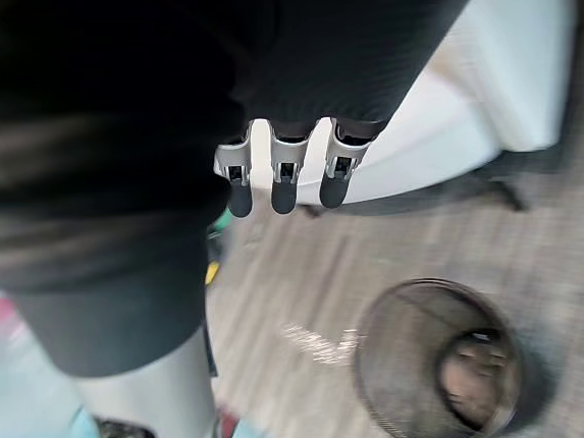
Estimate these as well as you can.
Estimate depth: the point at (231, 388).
106.6 centimeters

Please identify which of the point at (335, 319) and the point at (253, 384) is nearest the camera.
The point at (335, 319)

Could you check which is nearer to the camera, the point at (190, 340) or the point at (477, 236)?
The point at (190, 340)

